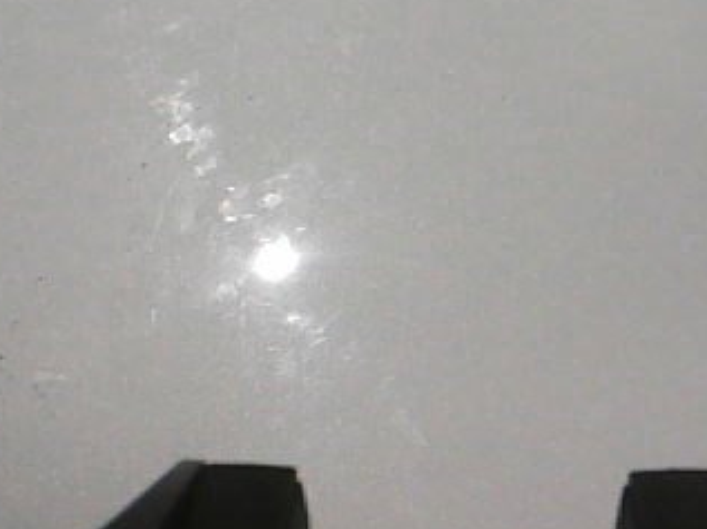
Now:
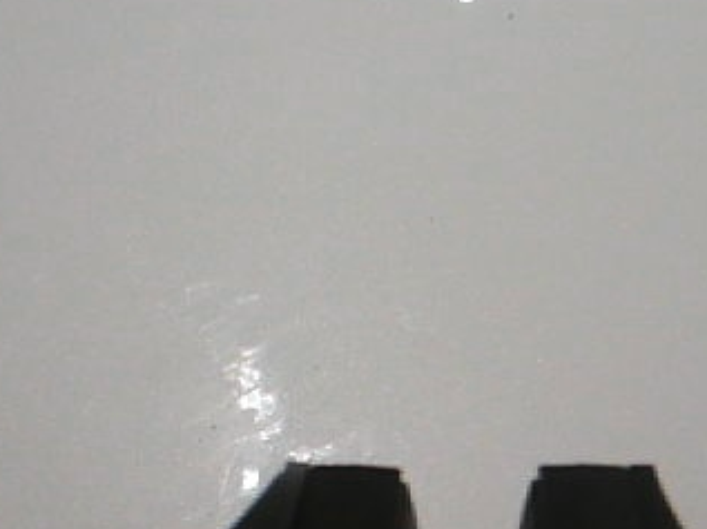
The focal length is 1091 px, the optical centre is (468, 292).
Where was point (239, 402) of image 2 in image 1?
[170, 137]
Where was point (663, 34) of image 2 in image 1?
out of view
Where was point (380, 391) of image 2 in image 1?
[321, 119]
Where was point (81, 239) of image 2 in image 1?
out of view
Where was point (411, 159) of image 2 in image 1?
out of view
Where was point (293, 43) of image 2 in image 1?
out of view
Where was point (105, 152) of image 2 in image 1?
out of view
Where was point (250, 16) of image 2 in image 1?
out of view
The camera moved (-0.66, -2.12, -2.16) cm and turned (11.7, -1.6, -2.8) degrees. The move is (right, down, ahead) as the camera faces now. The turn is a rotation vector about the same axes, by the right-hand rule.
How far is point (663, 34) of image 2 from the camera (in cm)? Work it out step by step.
In image 1: out of view, so can't triangulate
Depth by eye ≈ 55.8 cm
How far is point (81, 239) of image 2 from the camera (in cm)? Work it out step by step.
In image 1: out of view, so can't triangulate
Depth by eye ≈ 47.2 cm
